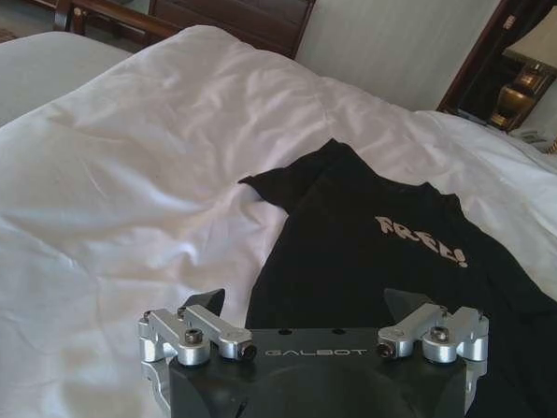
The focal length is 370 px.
### Do you think the spot at (330, 287) or the spot at (478, 206) is closer to the camera?
the spot at (330, 287)

### Estimate the real-world distance between the spot at (322, 73) and the spot at (456, 125).
about 212cm

### From the camera's point of view, is the spot at (227, 22) more than 100cm away?
yes

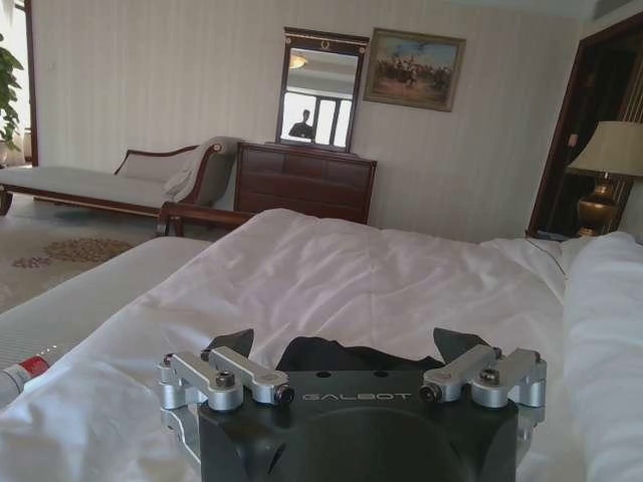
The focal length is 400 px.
### Do you think the spot at (514, 76) or the spot at (330, 226) is closer to the camera?
the spot at (330, 226)

### Estimate the real-world distance between the spot at (514, 76) and the spot at (480, 121).
about 45cm

### From the camera's point of view, is the spot at (512, 17) more than 700cm away?
no

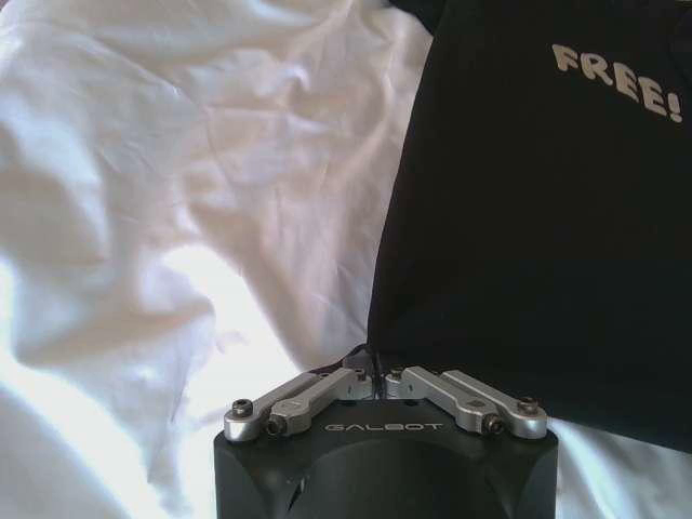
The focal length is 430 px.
### Do you think the spot at (55, 324) or the spot at (609, 434) is closer to the camera?
the spot at (55, 324)

### Estimate the real-world distance between the spot at (671, 226) and the spot at (55, 324).
about 50cm

### From the camera's point of view, is the spot at (217, 17) more than 20cm away?
yes

